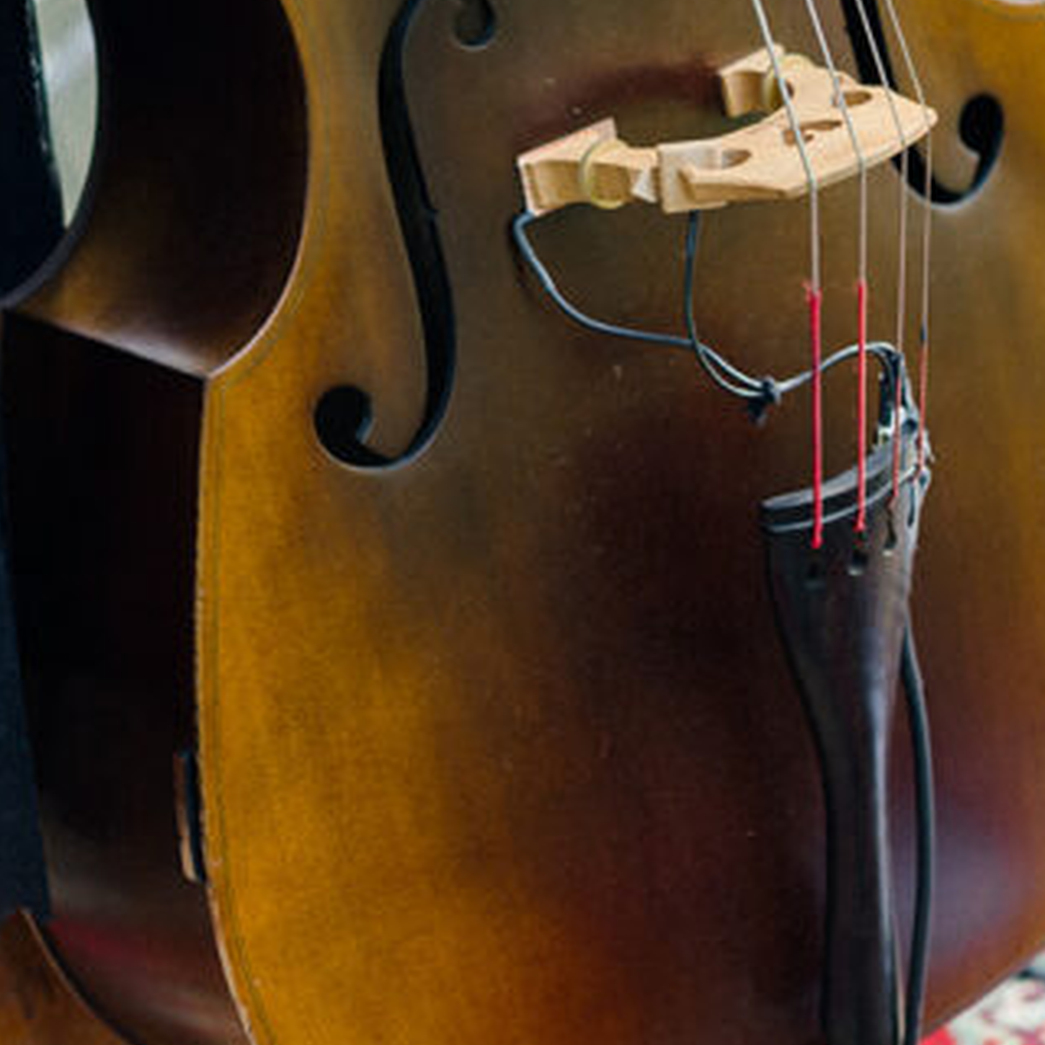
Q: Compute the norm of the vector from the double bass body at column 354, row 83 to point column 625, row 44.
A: 0.13 m
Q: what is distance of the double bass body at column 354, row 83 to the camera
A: 1.93 m
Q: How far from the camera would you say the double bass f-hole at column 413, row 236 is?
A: 1.94 m
